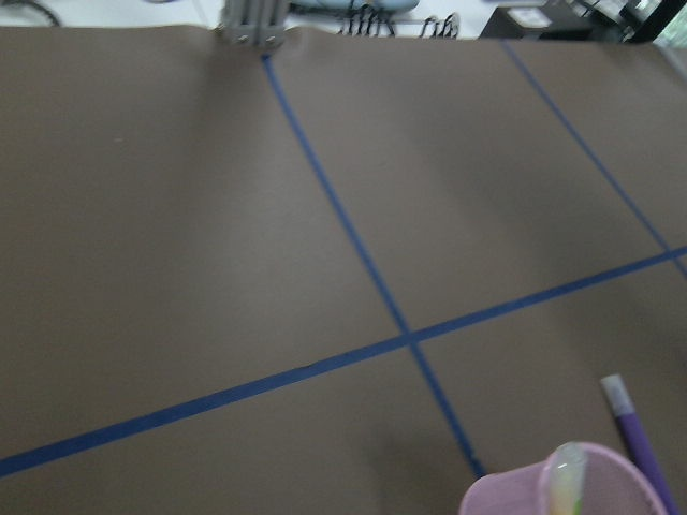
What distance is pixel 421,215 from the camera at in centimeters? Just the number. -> 49.8
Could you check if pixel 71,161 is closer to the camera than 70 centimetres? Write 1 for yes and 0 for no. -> 1
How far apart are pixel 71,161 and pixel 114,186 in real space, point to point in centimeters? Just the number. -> 4.1
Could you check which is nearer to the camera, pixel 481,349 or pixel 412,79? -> pixel 481,349
